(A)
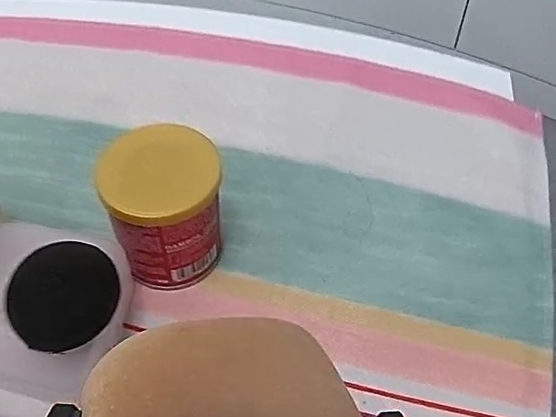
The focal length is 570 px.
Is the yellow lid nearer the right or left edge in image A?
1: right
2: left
2
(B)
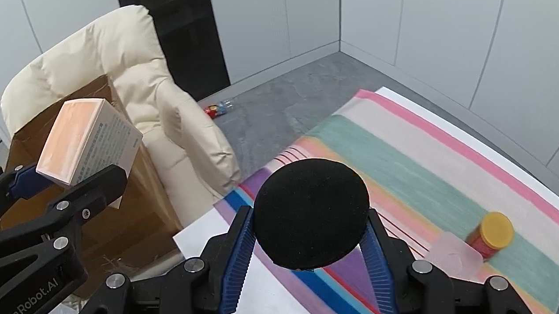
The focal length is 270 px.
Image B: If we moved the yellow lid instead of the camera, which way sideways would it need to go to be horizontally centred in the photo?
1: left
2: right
1
